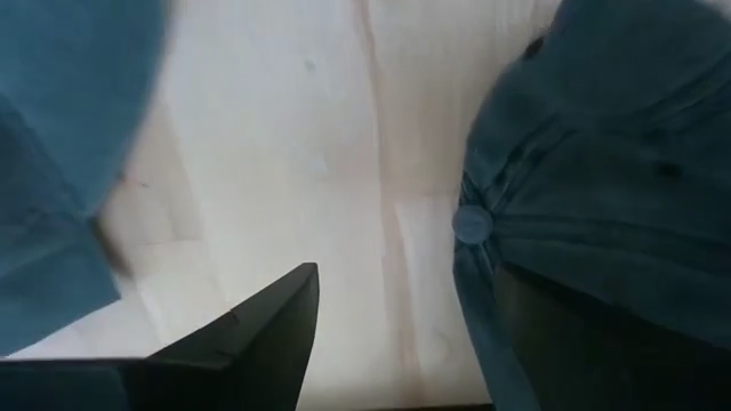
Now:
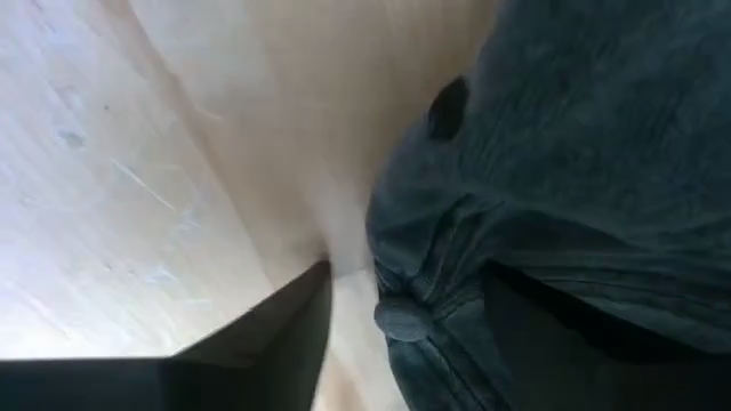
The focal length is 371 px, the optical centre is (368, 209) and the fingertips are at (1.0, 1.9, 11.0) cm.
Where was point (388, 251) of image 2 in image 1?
[477, 158]
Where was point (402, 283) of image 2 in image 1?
[478, 194]
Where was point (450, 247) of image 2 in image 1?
[517, 173]
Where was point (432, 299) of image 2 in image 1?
[496, 211]
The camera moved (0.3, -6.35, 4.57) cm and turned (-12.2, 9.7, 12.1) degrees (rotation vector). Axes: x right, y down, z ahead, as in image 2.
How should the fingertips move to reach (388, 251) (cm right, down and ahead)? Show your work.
Match in image 1: (477, 158)
Lens distortion: small
Corrected for the turn = (477, 158) rotated by (12.2, -9.7, -12.1) degrees = (394, 61)
Shift in y = 61 - 251 = -190 px
Pixels from centre = 61 - 209 = -148 px
Depth = (focal length * move down - pixels from centre * move ahead) / shift = (371 * (-6.35) - (-148) * 4.57) / (-190) = (-2355.85 - (-676.36)) / (-190) = -1679.49 / (-190) = 8.8 cm
Right of the camera = (x - centre x) * depth / focal length = (388 - 368) * 8.8 / 371 = 0.5 cm
Down from the camera = (y - centre y) * depth / focal length = (251 - 209) * 8.8 / 371 = 1.0 cm
From the fingertips = (right, down, depth) - fingertips = (0.5, 1.0, 8.8) - (1.0, 1.9, 11.0) = (-0.5, -0.9, -2.2) cm
Between the fingers? maybe
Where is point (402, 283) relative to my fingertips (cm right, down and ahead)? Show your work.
Match in image 1: (478, 194)
Lens distortion: small
Corrected for the turn = (478, 194) rotated by (12.2, -9.7, -12.1) degrees = (401, 99)
Shift in y = 99 - 283 = -184 px
Pixels from centre = 99 - 209 = -110 px
Depth = (focal length * move down - pixels from centre * move ahead) / shift = (371 * (-6.35) - (-110) * 4.57) / (-184) = (-2355.85 - (-502.7)) / (-184) = -1853.15 / (-184) = 10.1 cm
Right of the camera = (x - centre x) * depth / focal length = (402 - 368) * 10.1 / 371 = 0.9 cm
Down from the camera = (y - centre y) * depth / focal length = (283 - 209) * 10.1 / 371 = 2.0 cm
From the fingertips = (right, down, depth) - fingertips = (0.9, 2.0, 10.1) - (1.0, 1.9, 11.0) = (-0.1, 0.1, -0.9) cm
Between the fingers? yes
